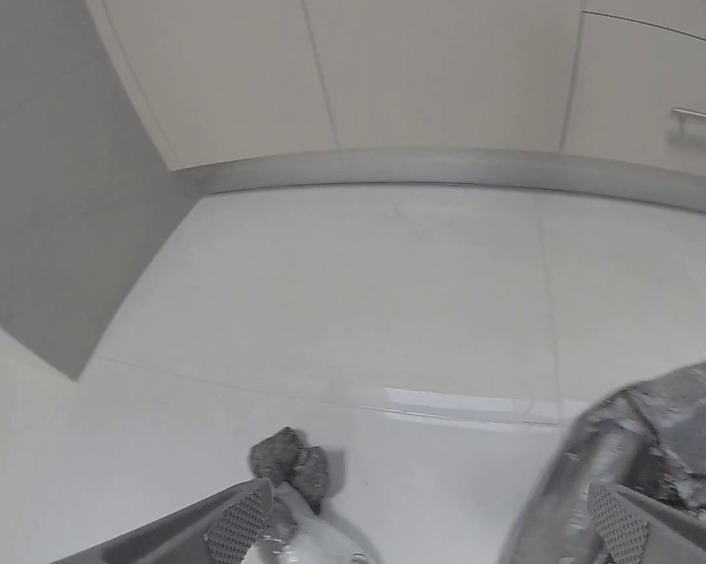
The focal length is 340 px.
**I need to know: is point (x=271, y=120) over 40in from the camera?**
no

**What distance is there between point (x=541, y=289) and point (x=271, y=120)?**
20.9in

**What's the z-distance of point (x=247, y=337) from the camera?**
19.7in

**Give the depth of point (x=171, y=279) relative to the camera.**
25.3in

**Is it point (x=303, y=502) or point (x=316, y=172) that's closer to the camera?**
point (x=303, y=502)

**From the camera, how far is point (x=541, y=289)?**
17.1in

